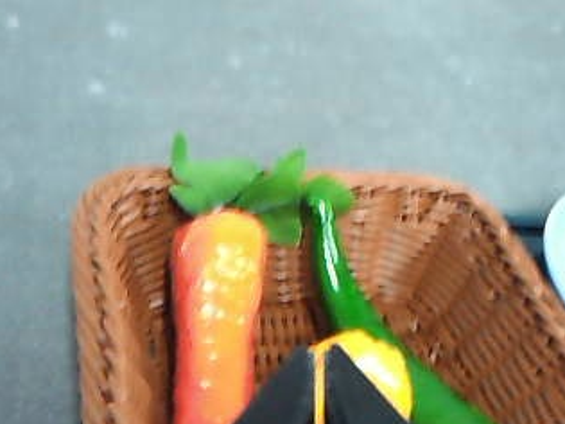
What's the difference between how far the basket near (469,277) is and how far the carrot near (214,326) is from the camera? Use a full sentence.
How much farther the basket near (469,277) is than the carrot near (214,326) from the camera: 0.071 meters.
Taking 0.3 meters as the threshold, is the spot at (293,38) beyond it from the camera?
Yes
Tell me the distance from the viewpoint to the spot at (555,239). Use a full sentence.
The spot at (555,239) has a depth from the camera of 0.450 meters.
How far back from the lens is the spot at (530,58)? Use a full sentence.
From where the picture was taken, the spot at (530,58) is about 0.668 meters away.
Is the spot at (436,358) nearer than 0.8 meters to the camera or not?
Yes
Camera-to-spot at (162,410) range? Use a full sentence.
The spot at (162,410) lies at roughly 0.320 meters from the camera.
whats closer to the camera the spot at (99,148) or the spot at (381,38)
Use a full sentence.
Comparing the spot at (99,148) with the spot at (381,38), the nearer to the camera is the spot at (99,148).
